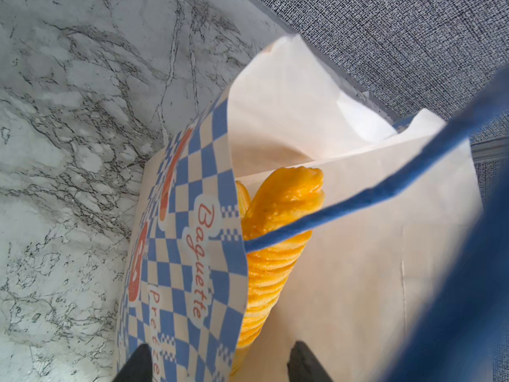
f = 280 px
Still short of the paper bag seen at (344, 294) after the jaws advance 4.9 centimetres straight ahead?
yes
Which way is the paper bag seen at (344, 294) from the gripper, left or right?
right
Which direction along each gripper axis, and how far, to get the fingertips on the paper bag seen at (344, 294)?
10.9 centimetres right; 8.4 centimetres down; 11.2 centimetres forward
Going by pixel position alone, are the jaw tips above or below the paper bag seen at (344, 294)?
below
